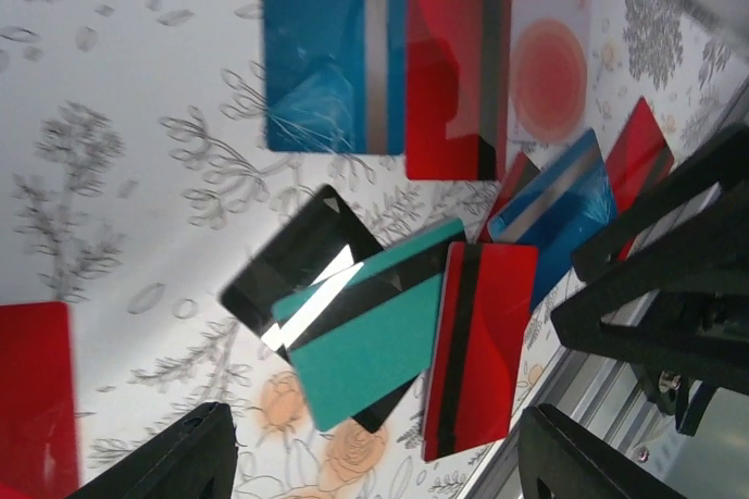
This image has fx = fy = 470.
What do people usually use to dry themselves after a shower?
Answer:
A towel
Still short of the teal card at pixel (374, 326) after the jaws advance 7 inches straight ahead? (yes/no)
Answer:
no
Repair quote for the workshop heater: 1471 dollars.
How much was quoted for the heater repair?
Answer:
1471 dollars
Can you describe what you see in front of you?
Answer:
Several plastic-looking cards in red, blue, black and teal are scattered over a pale surface printed with leaves and flowers. Many of them have a dark or greyish stripe, and some overlap. Dark gripper parts reach in from the right and along the bottom.
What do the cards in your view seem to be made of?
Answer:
They seem to be made of shiny plastic.
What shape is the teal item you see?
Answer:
A flat rectangle
